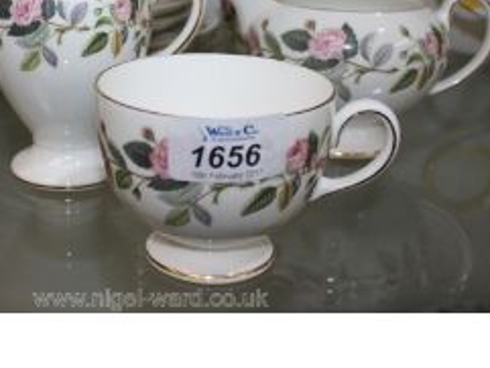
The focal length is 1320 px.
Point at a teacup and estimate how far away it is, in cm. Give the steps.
Pixel: (224, 155)
Edges: (106, 163), (397, 143)
Apparent size = sqrt((397 - 106)^2 + (163 - 143)^2) = 292 px
Physical size ≈ 10.6 cm
Depth = focal length * physical size / apparent size = 1320 * 10.6 / 292 = 47.9 cm
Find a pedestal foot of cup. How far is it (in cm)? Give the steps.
Pixel: (210, 259)
Edges: (147, 255), (271, 261)
Apparent size = sqrt((271 - 147)^2 + (261 - 255)^2) = 124 px
Physical size ≈ 4.7 cm
Depth = focal length * physical size / apparent size = 1320 * 4.7 / 124 = 50.0 cm
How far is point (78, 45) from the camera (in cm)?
54.8
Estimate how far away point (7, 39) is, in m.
0.554
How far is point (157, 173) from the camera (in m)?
0.477
